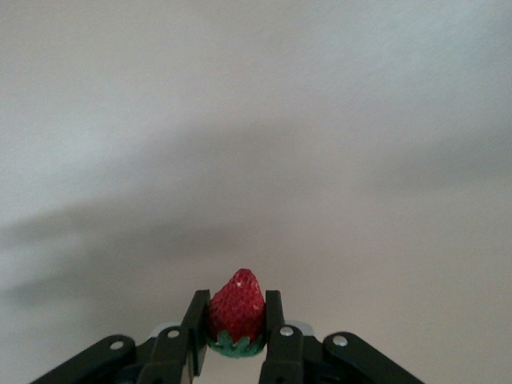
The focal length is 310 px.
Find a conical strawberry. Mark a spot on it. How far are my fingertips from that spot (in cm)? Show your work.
Where the fingertips would meet: pixel (237, 305), depth ≈ 16.4 cm
Conical strawberry: pixel (238, 308), depth ≈ 13.5 cm
Ahead = object depth - fingertip depth = 13.5 - 16.4 = -2.9 cm
Right of the fingertips ≈ 0.2 cm
Down from the fingertips ≈ -0.9 cm
Distance = √(ahead² + right² + down²) = √((-2.9)² + 0.2² + (-0.9)²) = 3.0 cm
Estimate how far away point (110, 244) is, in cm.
37.7
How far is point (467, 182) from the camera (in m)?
0.313
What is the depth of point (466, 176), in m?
0.311
